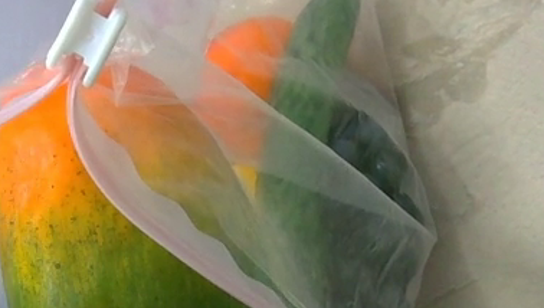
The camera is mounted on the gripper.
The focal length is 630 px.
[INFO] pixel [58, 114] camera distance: 0.130 metres
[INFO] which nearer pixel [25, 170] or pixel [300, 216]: Pixel [25, 170]
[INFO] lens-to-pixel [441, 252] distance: 0.281 metres
